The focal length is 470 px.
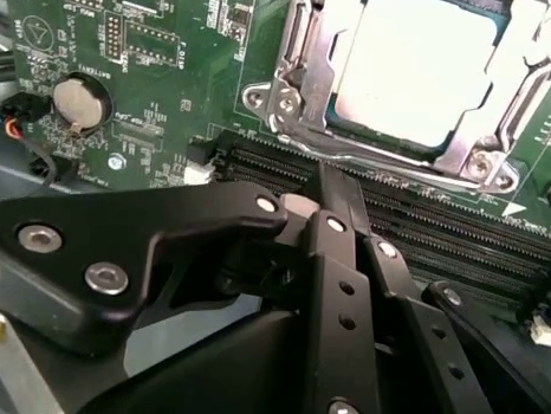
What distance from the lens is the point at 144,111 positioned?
18.6cm

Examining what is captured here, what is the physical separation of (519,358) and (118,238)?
0.289 ft

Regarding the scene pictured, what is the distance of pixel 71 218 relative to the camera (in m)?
0.08

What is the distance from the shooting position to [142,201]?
0.09 meters

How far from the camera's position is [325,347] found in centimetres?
7.2

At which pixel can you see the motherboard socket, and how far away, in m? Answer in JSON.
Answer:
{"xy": [310, 49], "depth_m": 0.150}

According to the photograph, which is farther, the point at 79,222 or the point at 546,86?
the point at 546,86

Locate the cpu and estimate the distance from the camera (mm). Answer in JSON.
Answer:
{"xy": [422, 60], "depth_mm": 142}

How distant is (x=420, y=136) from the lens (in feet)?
0.51

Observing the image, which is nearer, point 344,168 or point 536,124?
point 536,124

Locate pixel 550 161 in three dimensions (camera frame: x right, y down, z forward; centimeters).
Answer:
(9.4, -1.6, 15.7)

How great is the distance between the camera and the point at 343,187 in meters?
0.14

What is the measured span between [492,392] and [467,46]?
0.317 ft

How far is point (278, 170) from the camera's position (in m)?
0.18

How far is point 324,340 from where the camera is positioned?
73mm

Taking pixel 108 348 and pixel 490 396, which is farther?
pixel 490 396

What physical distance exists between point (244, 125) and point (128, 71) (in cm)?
4.7

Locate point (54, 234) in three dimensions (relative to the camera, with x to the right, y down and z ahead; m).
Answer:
(-0.035, 0.004, 0.075)

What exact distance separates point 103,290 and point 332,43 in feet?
0.36
